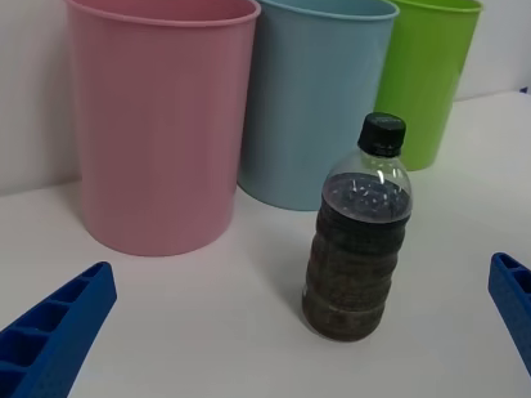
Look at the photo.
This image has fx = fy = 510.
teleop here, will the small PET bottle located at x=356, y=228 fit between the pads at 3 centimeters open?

No.

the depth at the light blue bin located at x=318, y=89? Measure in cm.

49.2 centimeters.

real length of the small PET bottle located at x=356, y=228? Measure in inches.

7.2 inches.

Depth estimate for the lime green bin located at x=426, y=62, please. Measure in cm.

60.2 centimeters.

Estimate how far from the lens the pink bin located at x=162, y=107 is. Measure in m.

0.393 meters.

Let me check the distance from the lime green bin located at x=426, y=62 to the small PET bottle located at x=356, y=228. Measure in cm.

30.7 centimeters.

